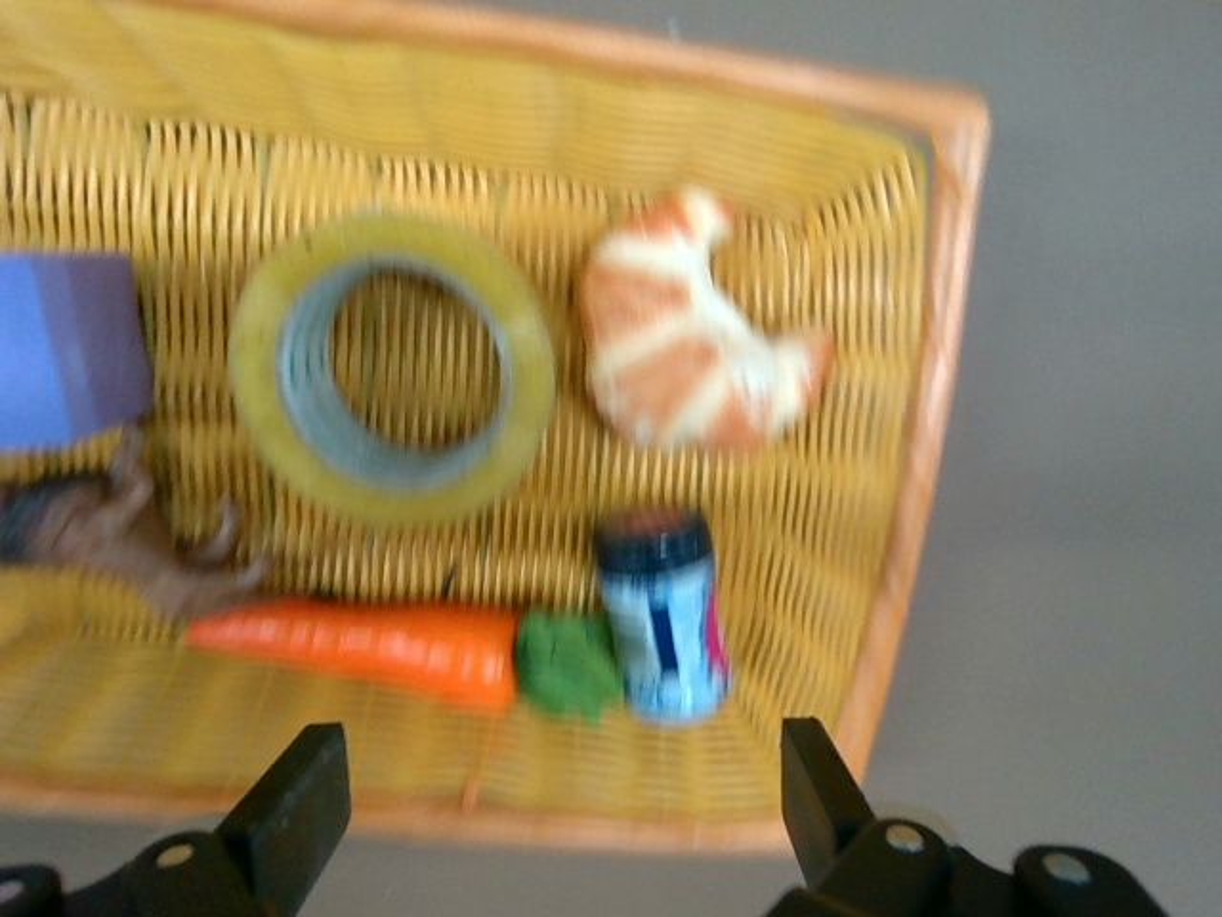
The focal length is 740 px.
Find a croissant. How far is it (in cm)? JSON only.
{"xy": [680, 373], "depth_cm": 26.0}
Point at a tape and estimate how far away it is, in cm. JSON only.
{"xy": [337, 463], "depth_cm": 26.9}
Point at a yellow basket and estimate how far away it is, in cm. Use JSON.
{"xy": [180, 134], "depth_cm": 27.3}
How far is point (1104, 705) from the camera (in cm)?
35.8
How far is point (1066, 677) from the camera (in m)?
0.35
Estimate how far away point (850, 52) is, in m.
0.28
